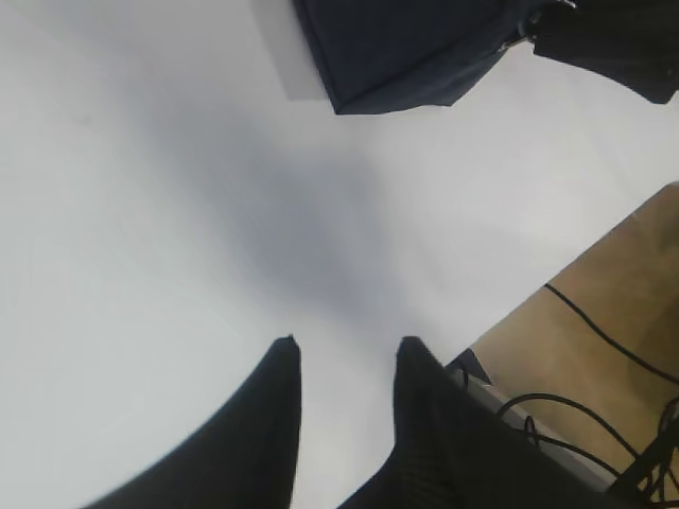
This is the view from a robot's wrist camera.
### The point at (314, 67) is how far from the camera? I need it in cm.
Approx. 38.4 centimeters.

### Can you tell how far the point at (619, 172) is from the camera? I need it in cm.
Approx. 48.7 centimeters.

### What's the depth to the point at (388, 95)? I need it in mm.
Approx. 344 millimeters.

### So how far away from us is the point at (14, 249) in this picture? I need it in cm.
Approx. 30.9 centimeters.

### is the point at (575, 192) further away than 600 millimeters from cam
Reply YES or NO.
NO.

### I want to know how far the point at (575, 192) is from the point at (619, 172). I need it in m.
Approx. 0.057 meters.

